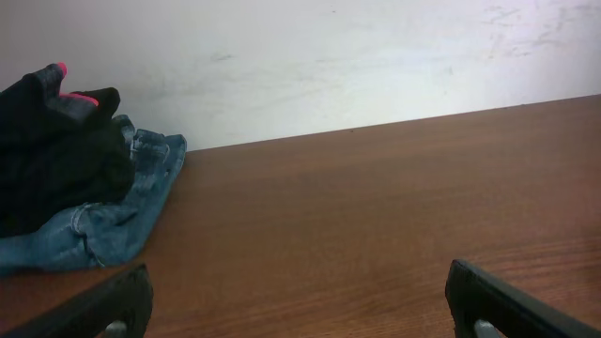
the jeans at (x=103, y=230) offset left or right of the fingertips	22.4 centimeters to the left
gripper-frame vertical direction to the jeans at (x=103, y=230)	down
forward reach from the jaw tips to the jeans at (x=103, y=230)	20.6 centimeters
